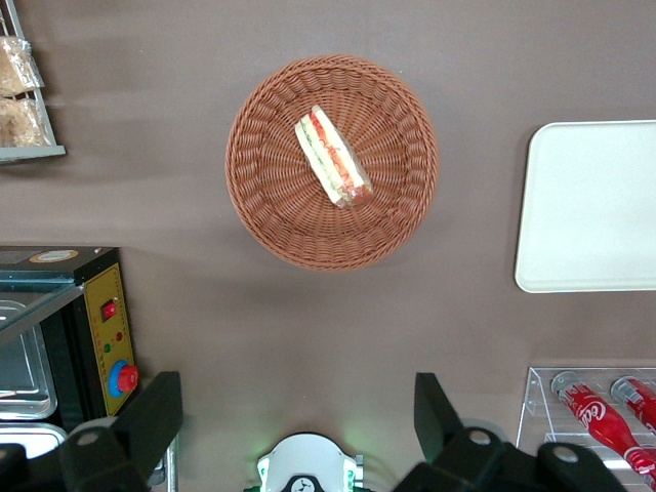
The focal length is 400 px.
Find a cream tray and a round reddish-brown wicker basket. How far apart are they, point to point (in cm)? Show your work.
Cream tray: pixel (589, 205), depth ~ 60.6 cm
Round reddish-brown wicker basket: pixel (268, 205), depth ~ 60.1 cm
Offset across the image ~ 49.3 cm
Depth offset = 60.6 - 60.1 = 0.5 cm
Distance = sqrt(offset across the image**2 + depth offset**2) = sqrt(49.3**2 + 0.5**2) = 49.3 cm
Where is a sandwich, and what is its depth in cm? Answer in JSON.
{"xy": [333, 156], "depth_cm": 49.5}
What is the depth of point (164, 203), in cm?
62.0
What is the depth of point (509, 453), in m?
0.10
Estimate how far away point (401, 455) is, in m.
0.76
